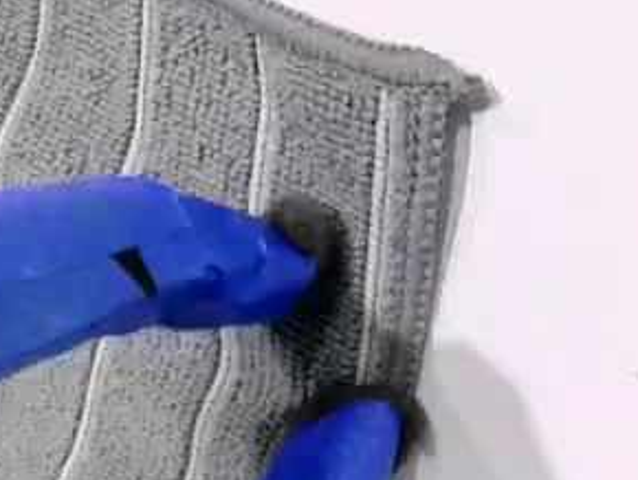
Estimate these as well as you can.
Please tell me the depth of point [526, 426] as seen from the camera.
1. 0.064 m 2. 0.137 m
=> 2. 0.137 m
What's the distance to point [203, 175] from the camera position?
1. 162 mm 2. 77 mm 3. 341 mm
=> 1. 162 mm
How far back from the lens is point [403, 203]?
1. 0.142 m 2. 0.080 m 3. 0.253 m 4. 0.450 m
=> 1. 0.142 m
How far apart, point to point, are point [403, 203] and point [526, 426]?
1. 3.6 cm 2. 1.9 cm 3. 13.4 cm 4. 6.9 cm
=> 1. 3.6 cm
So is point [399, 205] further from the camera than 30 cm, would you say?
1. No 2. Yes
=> 1. No
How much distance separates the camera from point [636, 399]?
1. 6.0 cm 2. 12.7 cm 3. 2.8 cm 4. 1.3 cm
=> 2. 12.7 cm
